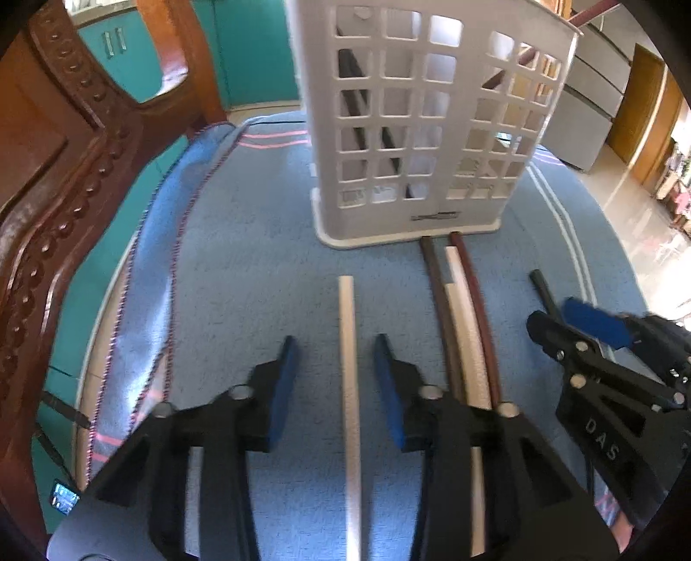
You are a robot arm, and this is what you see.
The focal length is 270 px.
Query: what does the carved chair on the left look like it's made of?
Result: it looks like it's made of dark, polished wood.
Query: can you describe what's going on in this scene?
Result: black gripper fingers are reaching over a surface covered with a blue cloth, where several thin sticks in light and dark colours are lying. a pale basket with a grid of holes stands behind them, with more sticks inside. there's a carved brown chair back on the left and teal cabinets in the background.
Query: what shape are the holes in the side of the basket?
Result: they're roughly square with rounded corners.
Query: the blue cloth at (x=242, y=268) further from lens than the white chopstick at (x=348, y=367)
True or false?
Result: true
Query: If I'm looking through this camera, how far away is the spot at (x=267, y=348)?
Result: The camera is 5.8 inches from the spot at (x=267, y=348).
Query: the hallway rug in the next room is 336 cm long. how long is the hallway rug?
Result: the hallway rug is 336 cm long.
